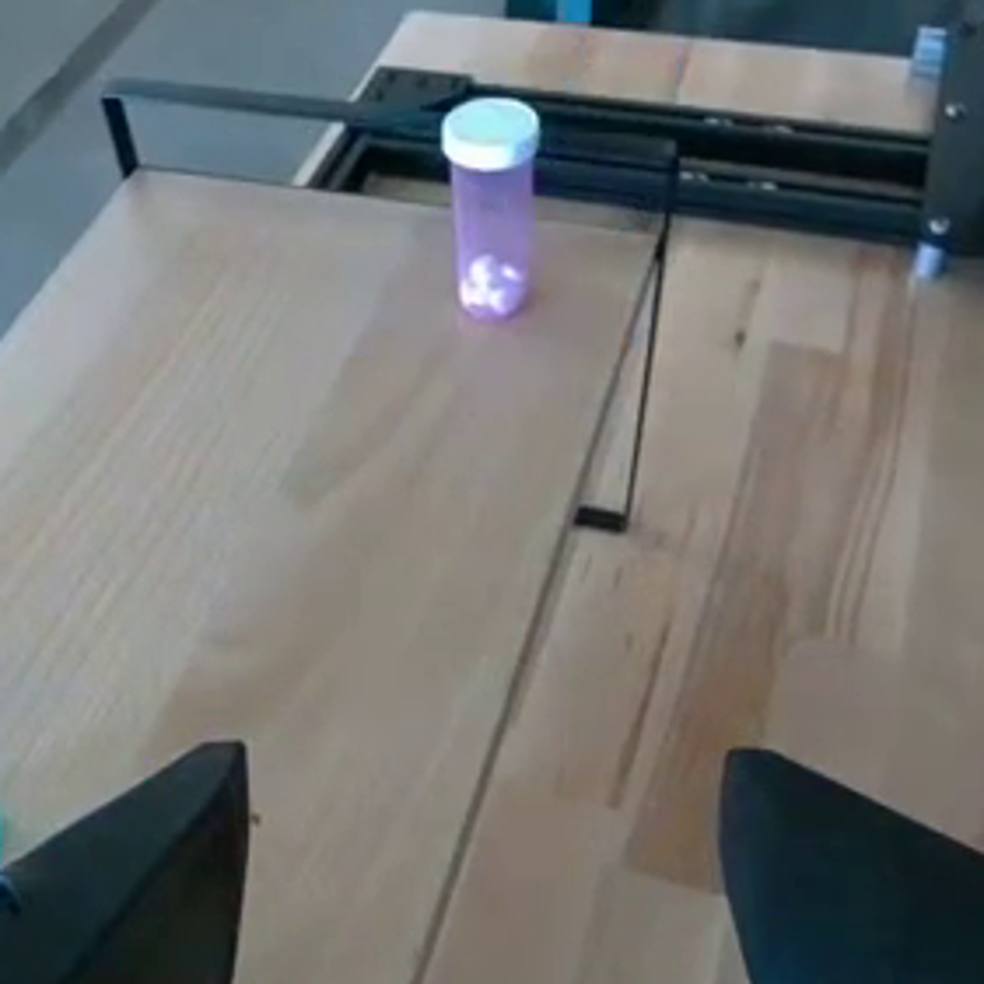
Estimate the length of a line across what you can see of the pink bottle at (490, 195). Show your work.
Physical span: about 6.3 cm
Edge pixels: (490, 99), (490, 320)
Span in the image = 320 - 99 = 221 px
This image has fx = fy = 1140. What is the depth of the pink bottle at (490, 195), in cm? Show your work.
Distance = focal length * physical span / span in the image = 1140 * 6.3 / 221 = 32.5 cm
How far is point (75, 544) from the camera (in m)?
0.314
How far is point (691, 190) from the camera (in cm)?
60.5
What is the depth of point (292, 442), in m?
0.330
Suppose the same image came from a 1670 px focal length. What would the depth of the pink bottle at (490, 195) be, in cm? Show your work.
Distance = focal length * physical span / span in the image = 1670 * 6.3 / 221 = 47.6 cm
